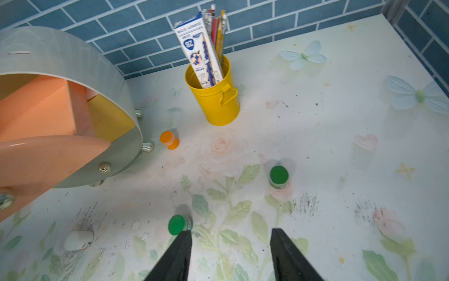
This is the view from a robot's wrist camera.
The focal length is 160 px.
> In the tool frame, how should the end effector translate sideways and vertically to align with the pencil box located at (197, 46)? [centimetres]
The in-plane displacement from the gripper axis to the pencil box located at (197, 46) amounts to 5.3 cm to the left and 11.0 cm up.
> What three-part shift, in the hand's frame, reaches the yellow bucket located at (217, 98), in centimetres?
The fingertips need to go 2.1 cm to the left, 2.4 cm up and 26.2 cm forward.
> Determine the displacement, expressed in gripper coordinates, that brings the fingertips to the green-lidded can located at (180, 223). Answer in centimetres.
The fingertips will meet the green-lidded can located at (180, 223) after a gripper-frame move of 8.5 cm to the left, 15.6 cm down and 13.2 cm forward.
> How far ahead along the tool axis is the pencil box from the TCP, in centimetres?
Around 24.7 cm to go.
